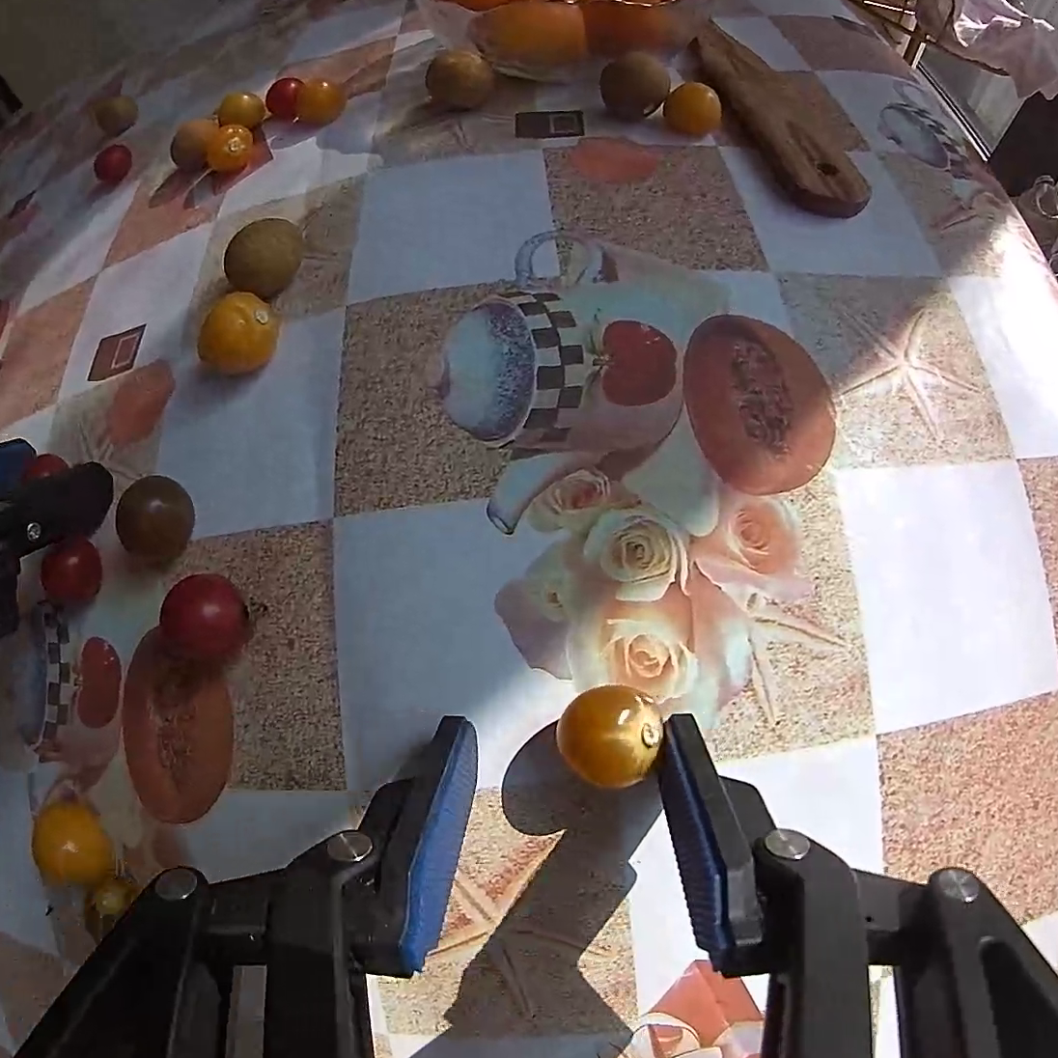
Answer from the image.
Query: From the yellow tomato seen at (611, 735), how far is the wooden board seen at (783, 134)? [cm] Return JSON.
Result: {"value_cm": 20.7}
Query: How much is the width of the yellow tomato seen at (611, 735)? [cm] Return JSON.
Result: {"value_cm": 2.1}
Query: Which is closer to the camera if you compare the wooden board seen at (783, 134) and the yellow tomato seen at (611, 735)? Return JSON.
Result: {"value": "yellow tomato"}
